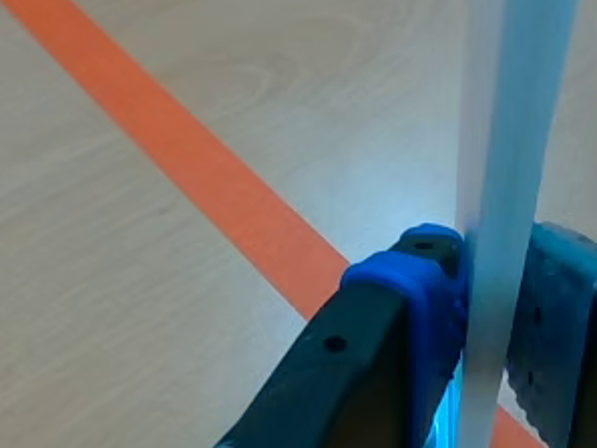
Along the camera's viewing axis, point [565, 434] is 4.0 inches out.
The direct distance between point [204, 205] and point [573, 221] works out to 4.3 inches.
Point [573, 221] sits 8.6 inches from the camera.
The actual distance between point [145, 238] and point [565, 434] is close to 6.2 inches.
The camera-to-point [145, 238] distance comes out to 9.3 inches.
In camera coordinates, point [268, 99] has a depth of 10.4 inches.
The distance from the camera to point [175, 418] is 7.9 inches.
